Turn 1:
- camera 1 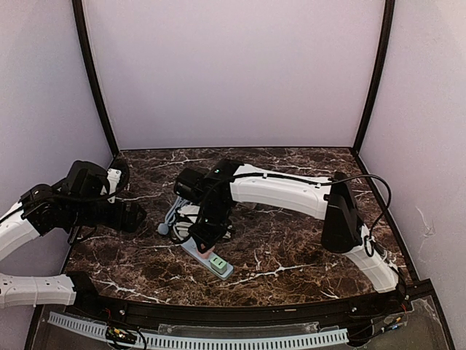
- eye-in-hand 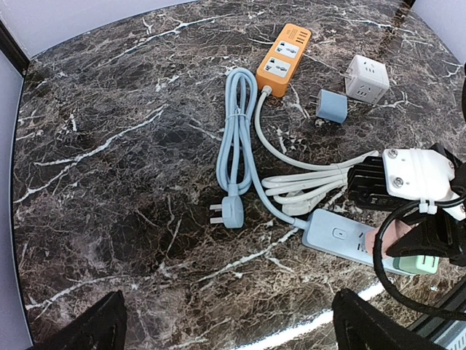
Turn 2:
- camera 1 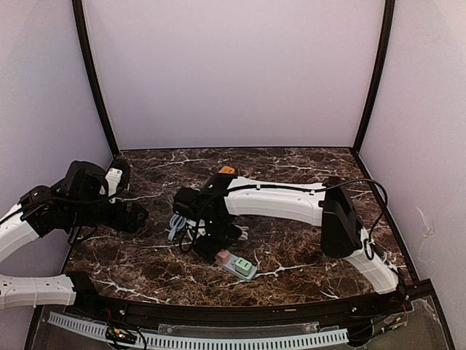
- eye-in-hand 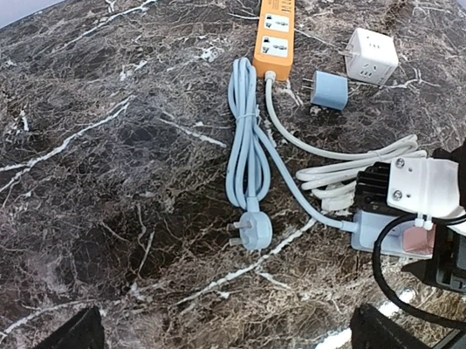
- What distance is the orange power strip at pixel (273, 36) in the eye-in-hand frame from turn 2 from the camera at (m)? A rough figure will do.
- Somewhere near 0.36 m.
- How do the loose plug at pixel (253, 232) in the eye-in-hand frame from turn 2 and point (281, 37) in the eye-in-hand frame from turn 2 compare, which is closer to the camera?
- Should be the loose plug at pixel (253, 232) in the eye-in-hand frame from turn 2.
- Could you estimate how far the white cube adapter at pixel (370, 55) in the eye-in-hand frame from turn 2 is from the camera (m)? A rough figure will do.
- About 0.33 m from the camera.
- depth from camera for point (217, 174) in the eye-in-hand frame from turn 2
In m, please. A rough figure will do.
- Depth: 0.32 m.
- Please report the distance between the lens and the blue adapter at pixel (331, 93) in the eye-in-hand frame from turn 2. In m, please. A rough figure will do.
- Estimated at 0.34 m.
